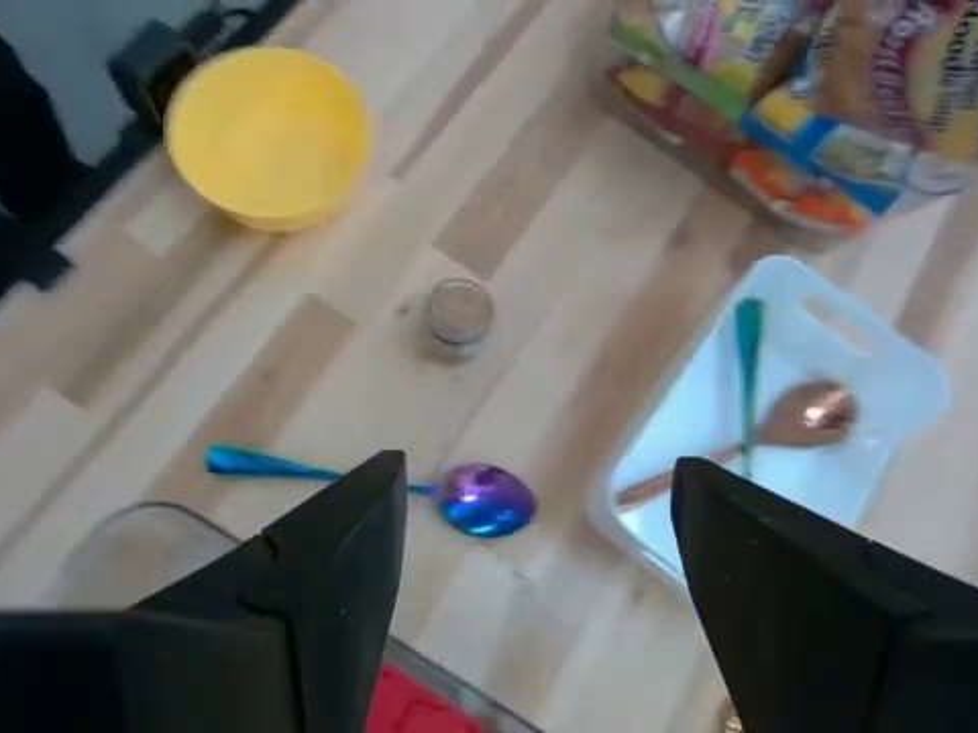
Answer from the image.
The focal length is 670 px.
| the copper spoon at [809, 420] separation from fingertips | 382 millimeters |
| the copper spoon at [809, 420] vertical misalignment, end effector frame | down 127 millimeters |
